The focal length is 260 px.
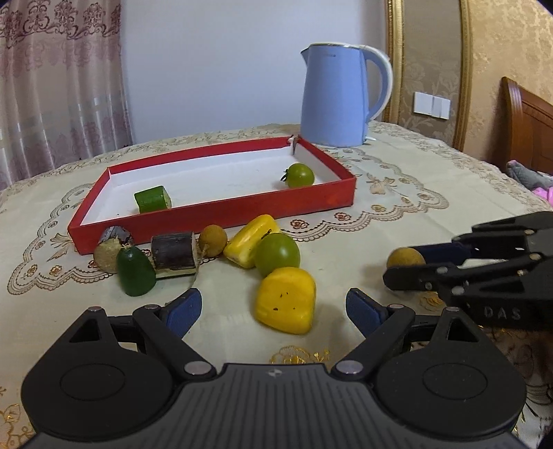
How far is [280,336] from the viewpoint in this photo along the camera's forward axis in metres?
0.152

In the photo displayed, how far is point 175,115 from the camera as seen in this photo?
1129 millimetres

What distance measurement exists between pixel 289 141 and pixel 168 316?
0.382 metres

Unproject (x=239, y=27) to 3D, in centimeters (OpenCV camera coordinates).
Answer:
(-15.2, -88.4, 86.5)

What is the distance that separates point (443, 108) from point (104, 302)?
122.0 centimetres

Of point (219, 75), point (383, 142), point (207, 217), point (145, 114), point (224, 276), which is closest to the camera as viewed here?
point (224, 276)

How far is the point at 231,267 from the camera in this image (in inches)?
8.23

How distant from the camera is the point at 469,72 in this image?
0.701m

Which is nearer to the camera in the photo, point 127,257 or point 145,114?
point 127,257

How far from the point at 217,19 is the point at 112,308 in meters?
1.213

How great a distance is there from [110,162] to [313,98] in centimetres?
46.0

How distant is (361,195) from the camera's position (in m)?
0.320

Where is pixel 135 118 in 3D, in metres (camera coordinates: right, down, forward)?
(-0.735, -0.588, 1.136)

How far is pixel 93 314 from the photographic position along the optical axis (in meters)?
0.079

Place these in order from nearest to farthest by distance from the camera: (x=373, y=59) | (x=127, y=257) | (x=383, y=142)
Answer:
1. (x=127, y=257)
2. (x=373, y=59)
3. (x=383, y=142)

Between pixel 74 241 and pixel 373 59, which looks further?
pixel 373 59

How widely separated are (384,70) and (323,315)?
51.3 centimetres

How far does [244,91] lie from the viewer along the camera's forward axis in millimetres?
1052

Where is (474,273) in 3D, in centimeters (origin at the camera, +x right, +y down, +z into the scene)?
(11.1, 2.4, 11.1)

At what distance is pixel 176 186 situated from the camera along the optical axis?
34.1 centimetres

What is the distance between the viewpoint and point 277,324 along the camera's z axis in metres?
0.153

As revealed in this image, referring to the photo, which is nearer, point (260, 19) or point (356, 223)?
point (356, 223)

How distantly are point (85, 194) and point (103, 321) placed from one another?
0.376 m
